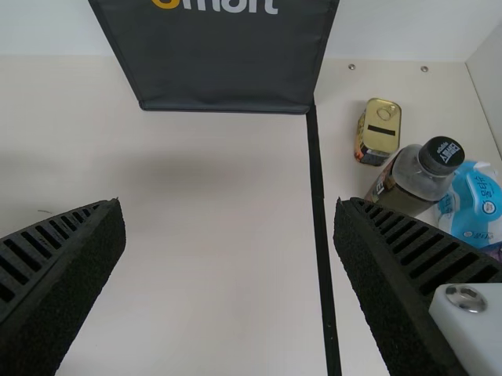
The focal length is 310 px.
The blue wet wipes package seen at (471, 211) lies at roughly 411 mm from the camera.
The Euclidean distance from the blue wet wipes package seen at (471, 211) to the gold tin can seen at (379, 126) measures 174 mm.
